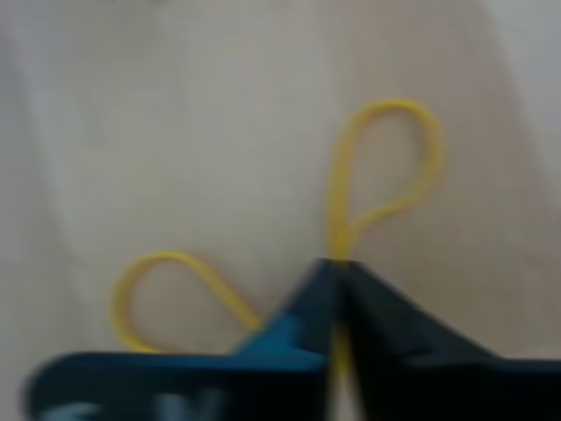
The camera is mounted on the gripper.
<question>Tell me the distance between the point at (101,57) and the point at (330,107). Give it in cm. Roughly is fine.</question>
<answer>approximately 6 centimetres</answer>
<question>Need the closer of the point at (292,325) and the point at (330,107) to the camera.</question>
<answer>the point at (292,325)</answer>
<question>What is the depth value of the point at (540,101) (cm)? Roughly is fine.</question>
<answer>approximately 8 centimetres</answer>
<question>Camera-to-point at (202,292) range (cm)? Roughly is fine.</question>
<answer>approximately 9 centimetres</answer>
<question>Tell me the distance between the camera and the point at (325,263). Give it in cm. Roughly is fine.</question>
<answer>approximately 9 centimetres</answer>
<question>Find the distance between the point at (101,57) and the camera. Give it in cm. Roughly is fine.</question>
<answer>approximately 10 centimetres</answer>
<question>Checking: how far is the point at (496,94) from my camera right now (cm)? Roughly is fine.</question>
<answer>approximately 9 centimetres</answer>
